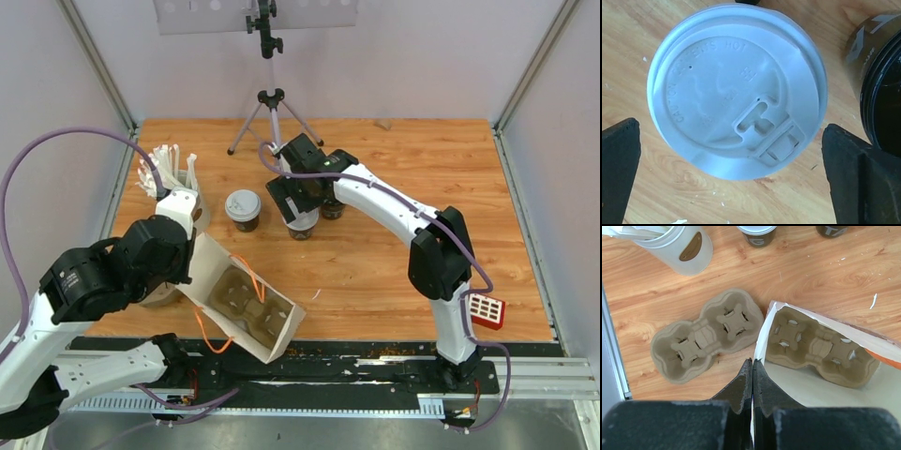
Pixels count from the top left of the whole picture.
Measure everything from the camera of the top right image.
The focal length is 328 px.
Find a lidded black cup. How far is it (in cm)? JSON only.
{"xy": [736, 100], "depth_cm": 15.5}
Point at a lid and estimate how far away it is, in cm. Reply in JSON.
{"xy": [728, 81], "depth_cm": 15.2}
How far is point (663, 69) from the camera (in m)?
0.149
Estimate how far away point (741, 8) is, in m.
0.146
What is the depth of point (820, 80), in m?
0.153
